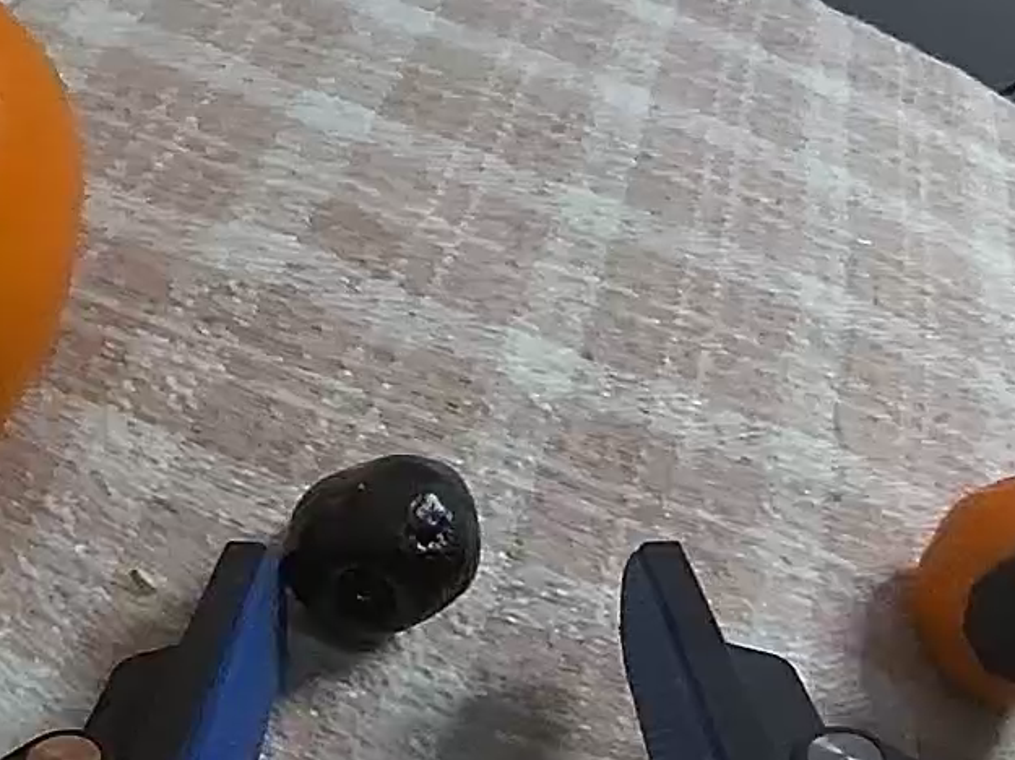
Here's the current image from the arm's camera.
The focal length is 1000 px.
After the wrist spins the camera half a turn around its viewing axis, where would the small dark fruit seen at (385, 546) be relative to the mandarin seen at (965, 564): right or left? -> right
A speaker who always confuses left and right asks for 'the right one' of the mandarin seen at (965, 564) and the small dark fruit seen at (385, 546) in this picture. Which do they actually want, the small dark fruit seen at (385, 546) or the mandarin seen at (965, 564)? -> the small dark fruit
